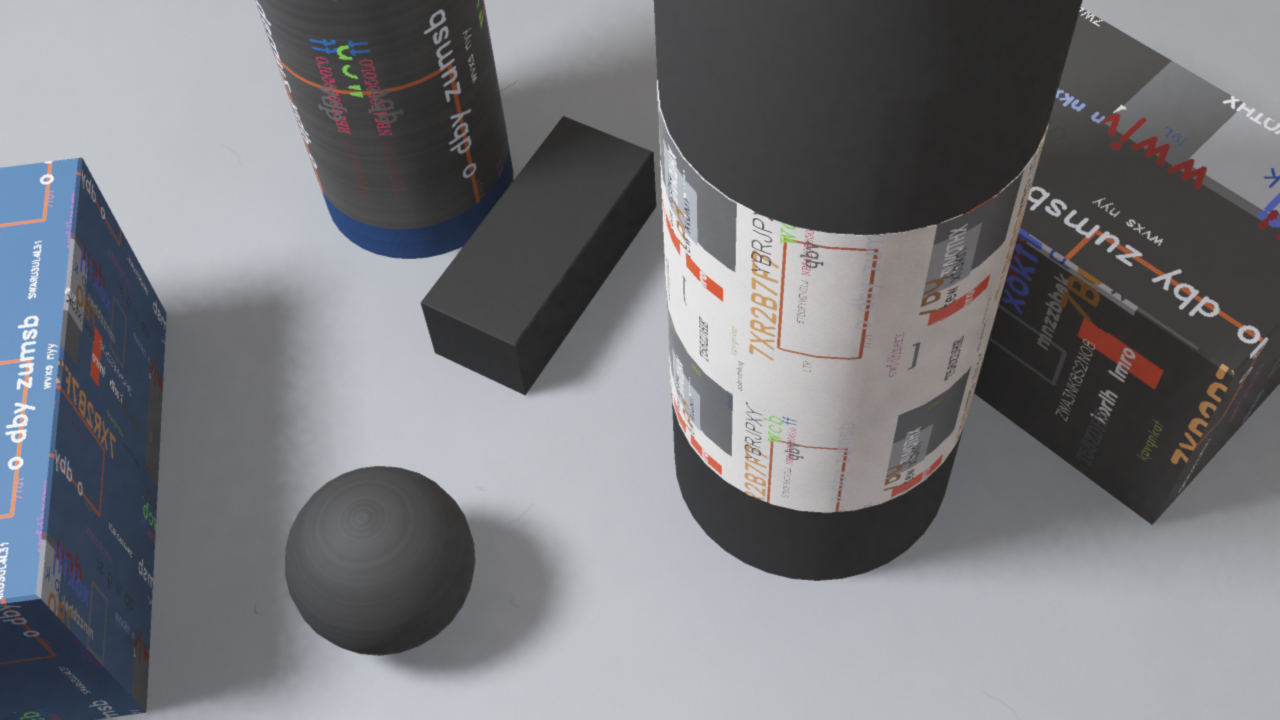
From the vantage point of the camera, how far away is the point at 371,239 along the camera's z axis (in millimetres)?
456

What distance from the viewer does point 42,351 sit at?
1.175 feet

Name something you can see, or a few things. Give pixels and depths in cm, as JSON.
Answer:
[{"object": "ball", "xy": [379, 560], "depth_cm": 35.6}]

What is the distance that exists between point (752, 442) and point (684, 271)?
51 millimetres

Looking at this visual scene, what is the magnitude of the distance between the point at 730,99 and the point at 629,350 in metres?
0.190

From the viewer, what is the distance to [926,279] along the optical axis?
28.6 centimetres

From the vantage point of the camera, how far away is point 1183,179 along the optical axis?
1.208ft

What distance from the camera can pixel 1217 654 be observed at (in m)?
0.382

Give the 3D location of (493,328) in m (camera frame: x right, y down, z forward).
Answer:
(-0.040, -0.009, 0.413)

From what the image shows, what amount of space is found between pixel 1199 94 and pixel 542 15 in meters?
0.226

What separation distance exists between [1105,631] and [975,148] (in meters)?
0.178

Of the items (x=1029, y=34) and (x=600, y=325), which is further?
(x=600, y=325)

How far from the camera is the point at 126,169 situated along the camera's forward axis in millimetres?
485

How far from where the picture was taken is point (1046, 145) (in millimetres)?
376

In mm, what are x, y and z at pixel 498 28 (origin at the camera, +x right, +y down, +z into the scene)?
(-48, -113, 512)

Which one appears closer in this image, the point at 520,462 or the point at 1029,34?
the point at 1029,34

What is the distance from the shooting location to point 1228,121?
14.87 inches

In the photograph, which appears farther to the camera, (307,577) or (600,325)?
(600,325)
